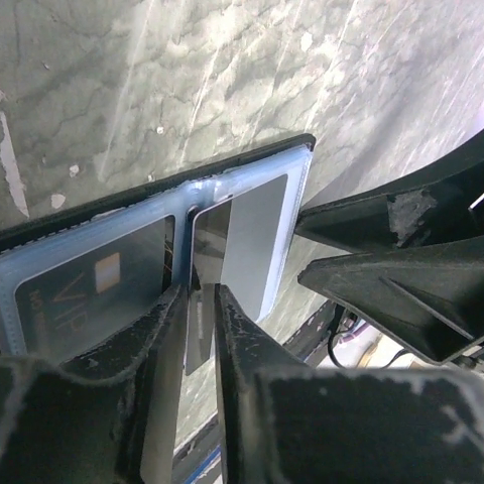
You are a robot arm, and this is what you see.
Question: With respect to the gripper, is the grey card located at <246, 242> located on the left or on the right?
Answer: right

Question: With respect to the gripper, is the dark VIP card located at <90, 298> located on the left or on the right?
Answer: left

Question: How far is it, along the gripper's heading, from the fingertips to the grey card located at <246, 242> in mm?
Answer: around 27 mm

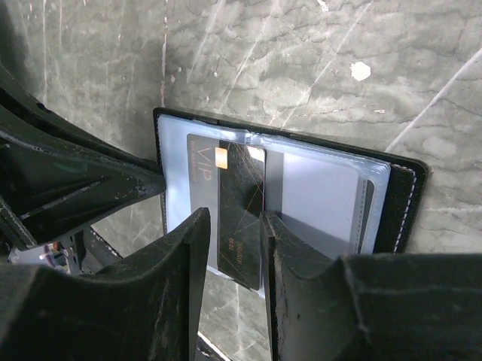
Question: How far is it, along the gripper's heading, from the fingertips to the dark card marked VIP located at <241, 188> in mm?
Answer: around 15 mm

